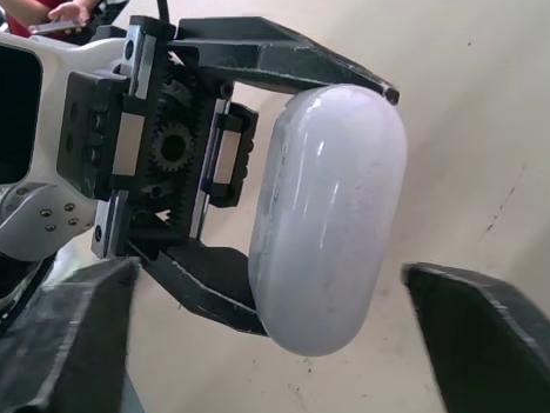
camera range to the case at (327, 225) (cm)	8.7
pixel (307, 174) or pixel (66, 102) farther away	pixel (66, 102)
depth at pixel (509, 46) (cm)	20.9
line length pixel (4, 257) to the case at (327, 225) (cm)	22.3
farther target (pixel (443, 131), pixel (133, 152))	pixel (443, 131)
